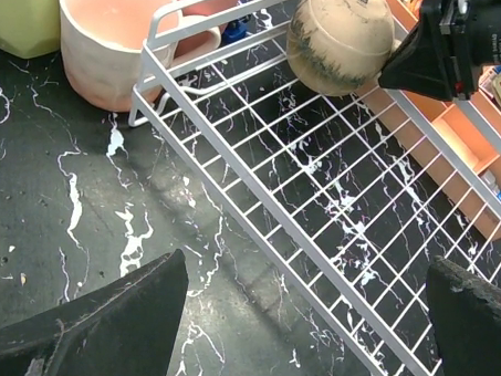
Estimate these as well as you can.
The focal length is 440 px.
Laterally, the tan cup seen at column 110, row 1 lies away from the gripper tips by 16 centimeters to the left.
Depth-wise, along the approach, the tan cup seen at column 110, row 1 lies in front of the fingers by 27 centimeters.
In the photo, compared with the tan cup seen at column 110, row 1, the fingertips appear lower.
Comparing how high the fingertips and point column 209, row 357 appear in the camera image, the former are higher.
